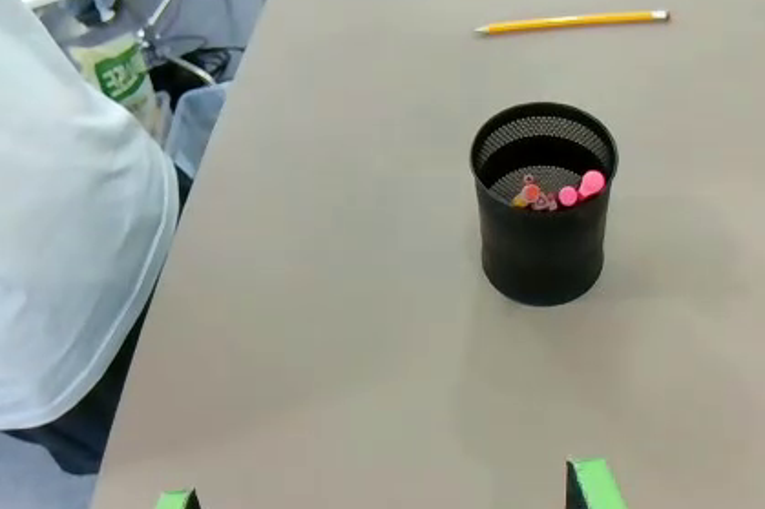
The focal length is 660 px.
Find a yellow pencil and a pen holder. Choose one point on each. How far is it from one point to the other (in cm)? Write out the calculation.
Yellow pencil: pixel (621, 15), depth ≈ 53.2 cm
Pen holder: pixel (541, 256), depth ≈ 37.0 cm
Offset in the image plane ≈ 26.9 cm
Depth offset = 53.2 - 37.0 = 16.2 cm
Distance = sqrt(offset in the image plane^2 + depth offset^2) = sqrt(26.9^2 + 16.2^2) = 31.4 cm
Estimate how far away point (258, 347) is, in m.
0.45
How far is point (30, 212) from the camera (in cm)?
49.3
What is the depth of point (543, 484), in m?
0.36
